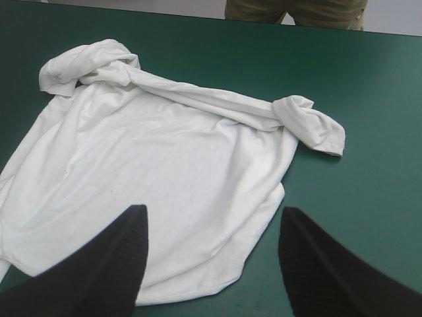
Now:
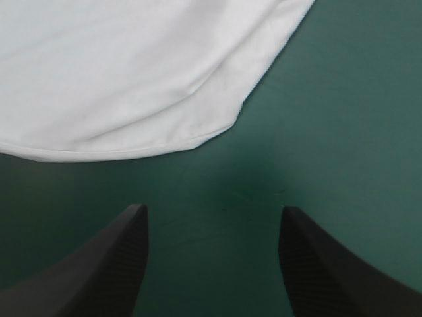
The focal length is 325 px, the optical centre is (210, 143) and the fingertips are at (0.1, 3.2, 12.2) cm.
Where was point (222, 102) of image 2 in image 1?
[232, 262]
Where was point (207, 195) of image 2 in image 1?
out of view
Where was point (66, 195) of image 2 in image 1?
out of view
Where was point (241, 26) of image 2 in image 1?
[241, 216]
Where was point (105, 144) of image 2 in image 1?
[157, 291]
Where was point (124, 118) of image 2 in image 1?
[170, 272]
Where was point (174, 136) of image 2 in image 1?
[202, 285]
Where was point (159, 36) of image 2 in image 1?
[194, 221]
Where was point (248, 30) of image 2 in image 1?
[245, 218]
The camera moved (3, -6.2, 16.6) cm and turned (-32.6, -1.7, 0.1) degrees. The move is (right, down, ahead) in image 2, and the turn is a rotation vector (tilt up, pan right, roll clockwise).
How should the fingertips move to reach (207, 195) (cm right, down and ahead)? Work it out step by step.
Same point in image 1: out of view, so can't triangulate
Estimated depth ≈ 24.5 cm
Right of the camera = (x − centre x) × depth / focal length = (207 − 210) × 24.5 / 325 = -0.2 cm
Down from the camera = (y − centre y) × depth / focal length = (195 − 143) × 24.5 / 325 = 3.9 cm
Offset = (right, down, depth) − fingertips = (-0.2, 3.9, 24.5) − (0.1, 3.2, 12.2) = (-0.3, 0.7, 12.3) cm
Is that point where the fingertips would close? no
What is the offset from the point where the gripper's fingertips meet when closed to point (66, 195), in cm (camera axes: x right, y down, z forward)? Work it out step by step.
Same point in image 1: out of view, so can't triangulate
Estimated depth ≈ 25.9 cm
Right of the camera = (x − centre x) × depth / focal length = (66 − 210) × 25.9 / 325 = -11.5 cm
Down from the camera = (y − centre y) × depth / focal length = (195 − 143) × 25.9 / 325 = 4.1 cm
Offset = (right, down, depth) − fingertips = (-11.5, 4.1, 25.9) − (0.1, 3.2, 12.2) = (-11.6, 0.9, 13.7) cm
Is that point where the fingertips would close? no
